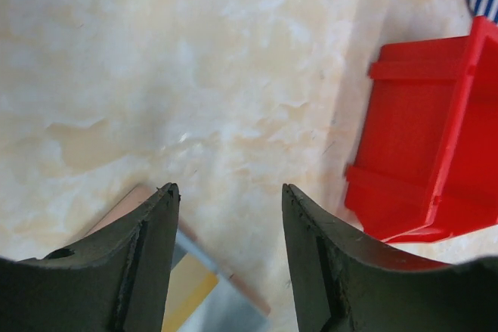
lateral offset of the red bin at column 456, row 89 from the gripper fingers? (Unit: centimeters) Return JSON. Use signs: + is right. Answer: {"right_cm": 15.0}
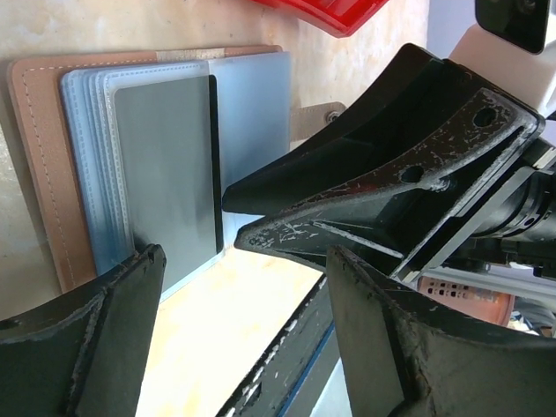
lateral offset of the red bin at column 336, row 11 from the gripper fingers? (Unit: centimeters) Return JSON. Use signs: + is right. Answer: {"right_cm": 5.2}
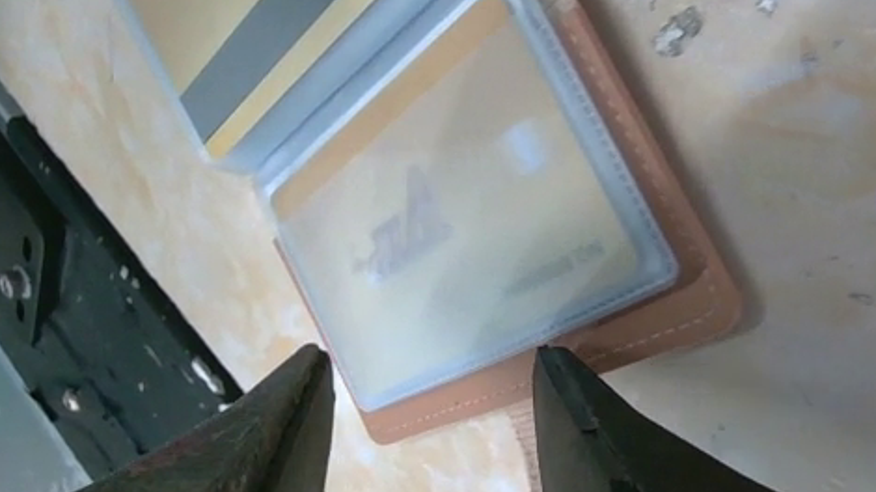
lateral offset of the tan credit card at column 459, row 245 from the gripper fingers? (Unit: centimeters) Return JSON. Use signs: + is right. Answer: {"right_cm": 0.4}
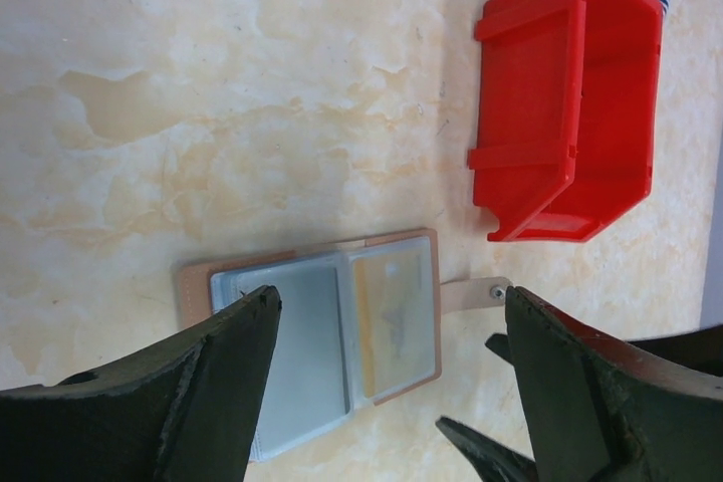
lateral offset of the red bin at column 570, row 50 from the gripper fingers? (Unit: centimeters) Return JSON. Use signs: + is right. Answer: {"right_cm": 10.3}
